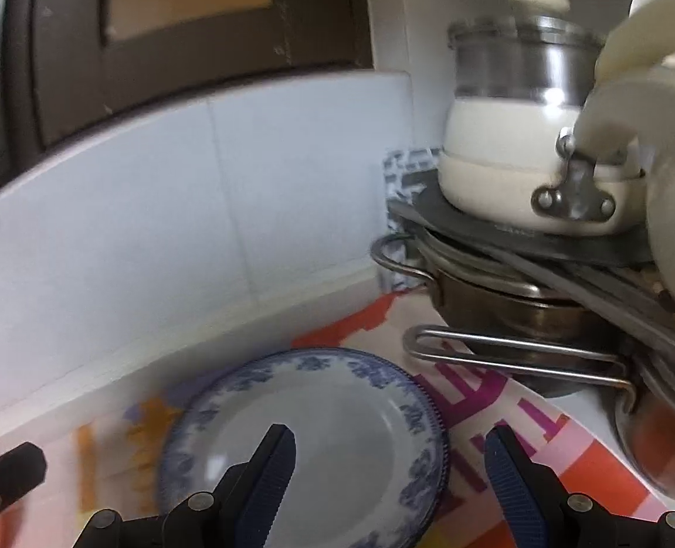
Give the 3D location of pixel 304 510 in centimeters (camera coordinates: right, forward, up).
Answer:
(-2.6, 19.6, -15.0)

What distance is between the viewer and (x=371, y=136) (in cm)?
32.5

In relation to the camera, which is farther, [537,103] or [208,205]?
[208,205]

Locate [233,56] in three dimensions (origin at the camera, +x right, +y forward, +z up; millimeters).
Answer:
(-109, 301, 217)

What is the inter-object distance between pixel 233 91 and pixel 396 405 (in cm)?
28.9

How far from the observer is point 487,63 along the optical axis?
0.200 metres

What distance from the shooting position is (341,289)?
36.1 cm

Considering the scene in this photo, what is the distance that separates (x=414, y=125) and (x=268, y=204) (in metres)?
0.162

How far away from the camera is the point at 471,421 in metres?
0.239

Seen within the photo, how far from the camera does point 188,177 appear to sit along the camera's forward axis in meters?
0.273

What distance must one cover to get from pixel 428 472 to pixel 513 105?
240 millimetres

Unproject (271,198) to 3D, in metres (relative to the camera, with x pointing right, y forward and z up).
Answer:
(-0.059, 0.312, 0.067)

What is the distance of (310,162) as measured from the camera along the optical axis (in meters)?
0.313

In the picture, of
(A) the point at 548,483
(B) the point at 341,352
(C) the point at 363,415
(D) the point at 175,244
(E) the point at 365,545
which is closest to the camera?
(A) the point at 548,483

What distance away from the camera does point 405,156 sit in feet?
1.022

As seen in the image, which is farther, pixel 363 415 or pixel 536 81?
pixel 363 415

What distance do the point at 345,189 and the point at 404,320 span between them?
136mm

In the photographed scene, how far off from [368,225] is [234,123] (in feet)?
0.547

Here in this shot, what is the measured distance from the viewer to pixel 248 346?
334 millimetres

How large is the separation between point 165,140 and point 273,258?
0.148 m

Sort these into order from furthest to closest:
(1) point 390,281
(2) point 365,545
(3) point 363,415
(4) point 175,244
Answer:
(1) point 390,281
(4) point 175,244
(3) point 363,415
(2) point 365,545

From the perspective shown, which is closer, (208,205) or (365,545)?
(365,545)

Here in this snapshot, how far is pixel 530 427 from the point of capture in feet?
0.725
